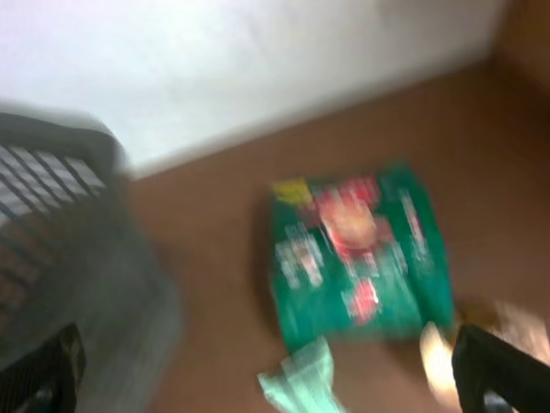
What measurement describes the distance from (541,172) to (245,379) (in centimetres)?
48.9

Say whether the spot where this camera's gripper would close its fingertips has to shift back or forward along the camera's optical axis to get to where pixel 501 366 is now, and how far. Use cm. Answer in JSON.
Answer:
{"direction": "back", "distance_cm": 1.9}

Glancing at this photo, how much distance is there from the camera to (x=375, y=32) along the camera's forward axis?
0.56m

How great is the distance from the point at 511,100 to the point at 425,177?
215 mm

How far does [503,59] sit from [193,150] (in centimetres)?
56.8

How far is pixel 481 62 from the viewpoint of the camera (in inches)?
26.08

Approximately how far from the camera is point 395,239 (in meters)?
0.42

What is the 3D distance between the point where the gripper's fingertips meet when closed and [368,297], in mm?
336

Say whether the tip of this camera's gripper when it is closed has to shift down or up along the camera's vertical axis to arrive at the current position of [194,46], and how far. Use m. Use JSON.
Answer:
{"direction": "up", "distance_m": 0.245}

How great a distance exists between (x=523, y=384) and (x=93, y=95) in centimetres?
54.8

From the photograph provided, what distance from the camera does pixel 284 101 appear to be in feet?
2.01

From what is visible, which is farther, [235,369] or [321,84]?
[321,84]

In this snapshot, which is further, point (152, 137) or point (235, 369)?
point (152, 137)

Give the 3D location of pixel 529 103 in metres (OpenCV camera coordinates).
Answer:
(0.408, -0.164, 0.595)

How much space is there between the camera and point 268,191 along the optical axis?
22.84 inches

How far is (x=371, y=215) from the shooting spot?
0.45 m

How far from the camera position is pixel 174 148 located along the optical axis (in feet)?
2.03

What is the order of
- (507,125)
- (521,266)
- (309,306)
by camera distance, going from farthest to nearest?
1. (507,125)
2. (521,266)
3. (309,306)

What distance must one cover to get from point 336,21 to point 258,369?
1.556 feet

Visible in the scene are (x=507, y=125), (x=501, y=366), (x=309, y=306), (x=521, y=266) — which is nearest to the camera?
(x=501, y=366)

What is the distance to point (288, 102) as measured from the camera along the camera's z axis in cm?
61.8

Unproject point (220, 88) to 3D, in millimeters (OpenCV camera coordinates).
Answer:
(-81, -175, 553)

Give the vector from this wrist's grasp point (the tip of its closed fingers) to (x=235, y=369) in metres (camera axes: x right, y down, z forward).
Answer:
(-0.046, 0.161, 0.349)

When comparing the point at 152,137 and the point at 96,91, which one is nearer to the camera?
the point at 96,91

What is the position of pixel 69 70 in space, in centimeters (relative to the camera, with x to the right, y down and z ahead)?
(-25.8, -17.1, 45.9)

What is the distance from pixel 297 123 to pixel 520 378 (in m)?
0.61

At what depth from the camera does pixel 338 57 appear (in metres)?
0.58
